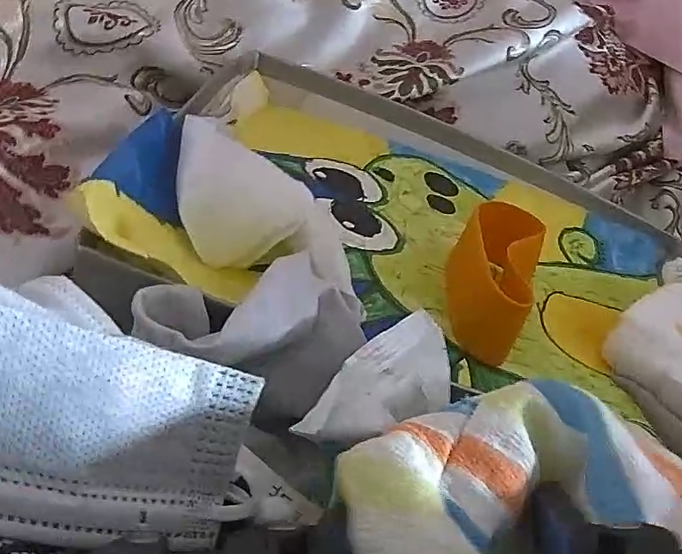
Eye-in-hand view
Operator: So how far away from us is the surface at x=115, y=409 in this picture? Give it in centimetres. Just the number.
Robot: 12.7
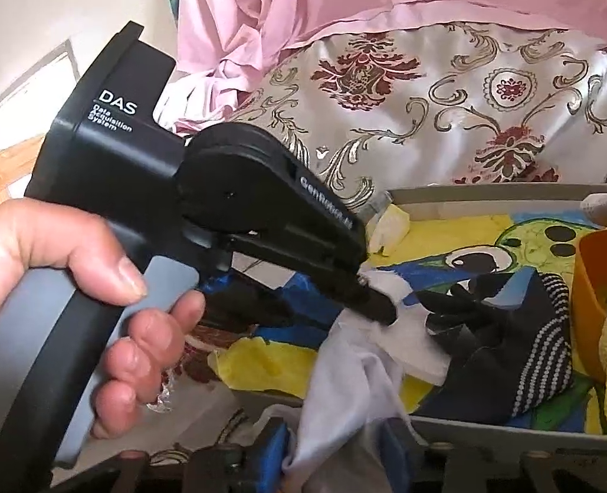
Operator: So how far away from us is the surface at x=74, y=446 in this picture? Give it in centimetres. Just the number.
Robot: 10.9
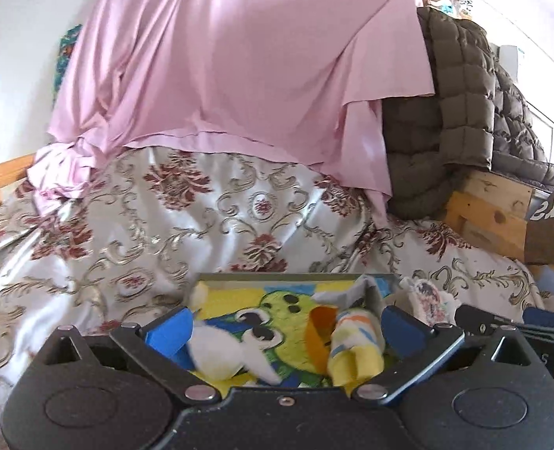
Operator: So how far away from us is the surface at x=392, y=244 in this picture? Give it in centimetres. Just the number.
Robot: 65.2
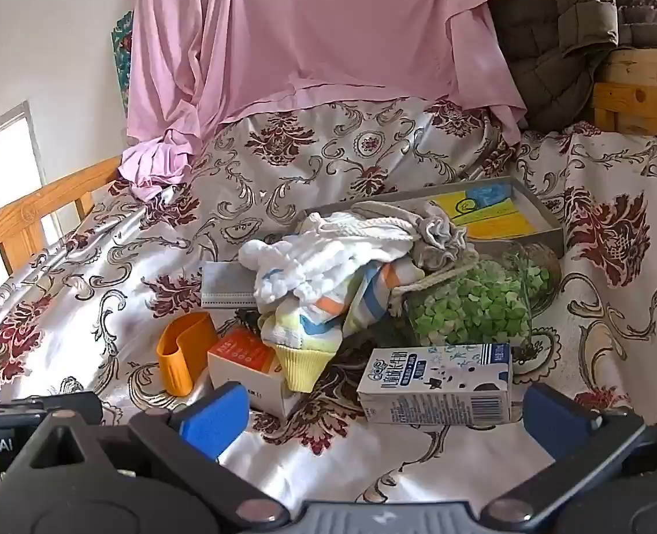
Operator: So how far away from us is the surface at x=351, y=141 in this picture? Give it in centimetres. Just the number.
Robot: 83.1
